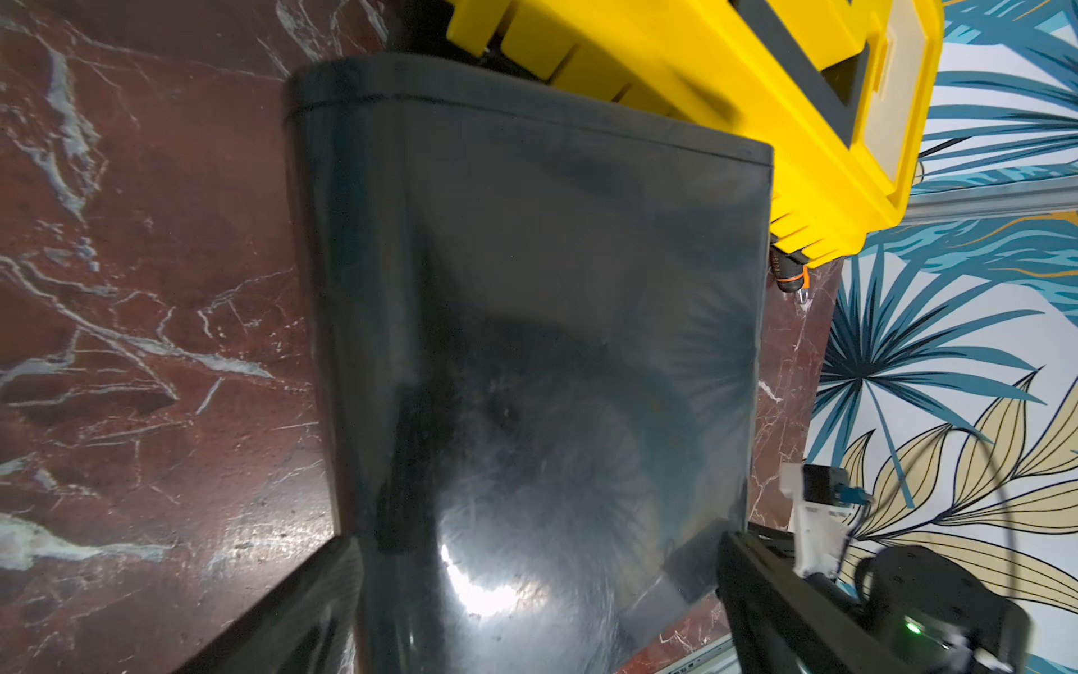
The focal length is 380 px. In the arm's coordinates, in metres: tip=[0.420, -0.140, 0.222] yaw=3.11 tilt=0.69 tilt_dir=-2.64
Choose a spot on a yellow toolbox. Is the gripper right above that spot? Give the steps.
Yellow toolbox: pixel (806, 76)
Going straight down, the gripper lands at: (503, 515)
Error right in the picture ≈ 0.170 m
Error up in the picture ≈ 0.154 m
Picture right, in the arm's axes = (cos(yaw), sin(yaw)) = (cos(3.11), sin(3.11)) = (-1.000, 0.032)
Picture up, in the arm's axes = (-sin(yaw), cos(yaw)) = (-0.032, -1.000)
Move = error right × picture right + error up × picture up = 0.170 × (-1.000, 0.032) + 0.154 × (-0.032, -1.000) = (-0.175, -0.149) m
New position = tip + move = (0.420, -0.140) + (-0.175, -0.149) = (0.245, -0.289) m
Length of the move = √((-0.175)² + (-0.149)²) = 0.230 m
Lined up (within 0.02 m)? 0.230 ≥ 0.02, so no
